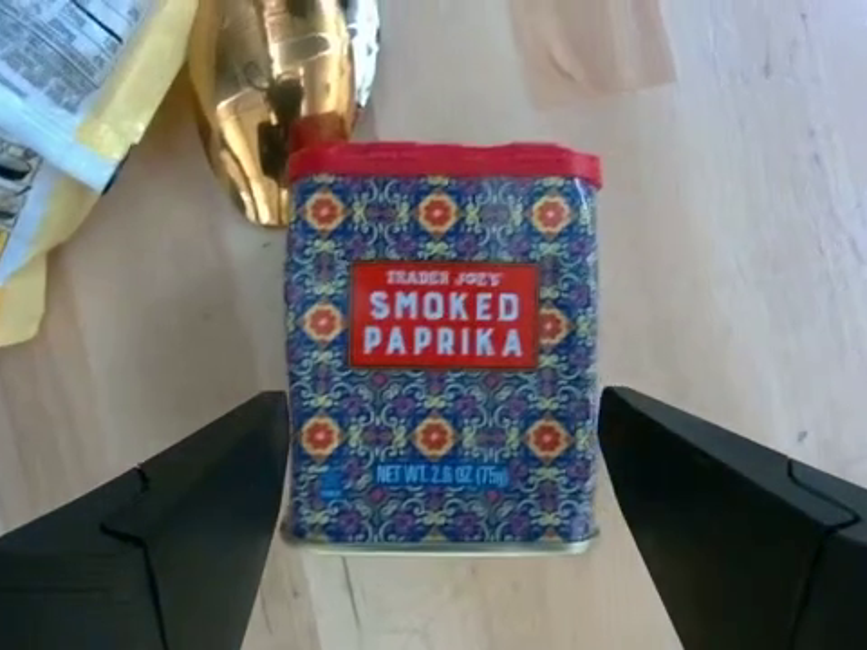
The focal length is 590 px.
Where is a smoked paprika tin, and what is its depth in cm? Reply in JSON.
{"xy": [443, 262], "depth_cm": 11.2}
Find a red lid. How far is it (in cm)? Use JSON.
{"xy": [354, 159], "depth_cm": 11.3}
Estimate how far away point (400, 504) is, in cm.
11.0
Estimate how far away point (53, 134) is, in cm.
12.7
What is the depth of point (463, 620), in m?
0.16
